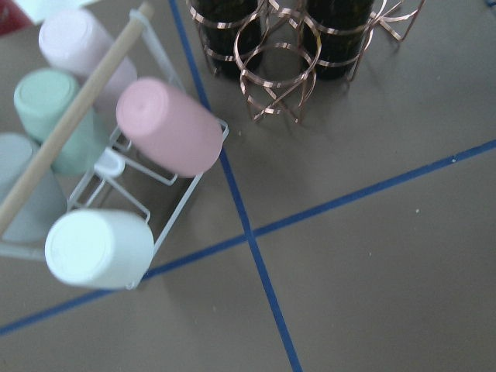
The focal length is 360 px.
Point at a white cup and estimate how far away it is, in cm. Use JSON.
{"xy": [97, 248], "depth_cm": 29.2}
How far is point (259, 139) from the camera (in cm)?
47.0
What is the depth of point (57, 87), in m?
0.32
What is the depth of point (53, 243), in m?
0.29
